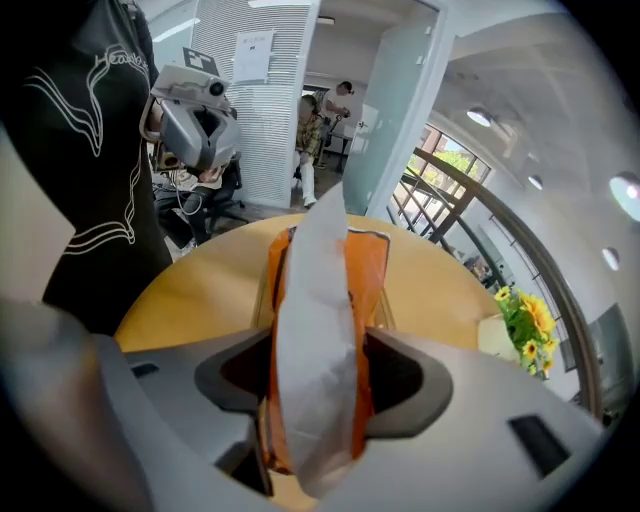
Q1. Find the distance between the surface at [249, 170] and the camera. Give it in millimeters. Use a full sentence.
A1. The range from the camera to the surface at [249, 170] is 1269 mm.

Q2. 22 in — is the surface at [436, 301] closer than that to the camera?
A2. Yes.

